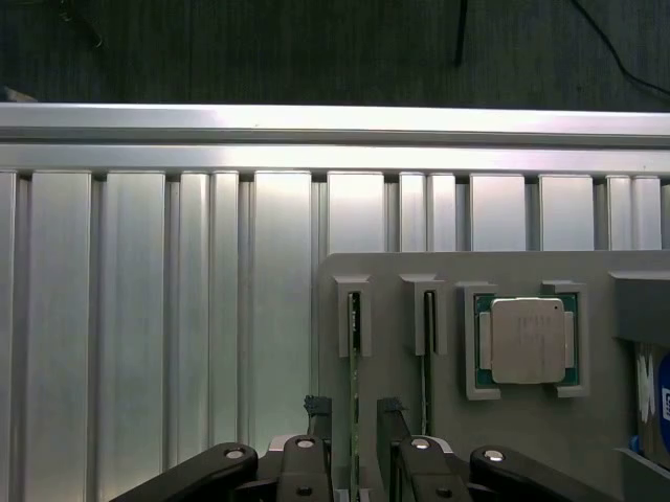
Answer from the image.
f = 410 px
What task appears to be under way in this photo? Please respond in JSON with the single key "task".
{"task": "handling a thin circuit board in a grey holder with a gripper"}
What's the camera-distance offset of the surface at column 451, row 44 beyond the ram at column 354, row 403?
0.910 metres
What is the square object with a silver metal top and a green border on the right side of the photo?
A computer processor
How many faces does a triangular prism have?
Five faces
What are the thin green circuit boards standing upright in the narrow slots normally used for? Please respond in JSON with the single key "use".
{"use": "temporarily storing data that a computer is working on"}
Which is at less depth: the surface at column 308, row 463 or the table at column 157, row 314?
The surface at column 308, row 463
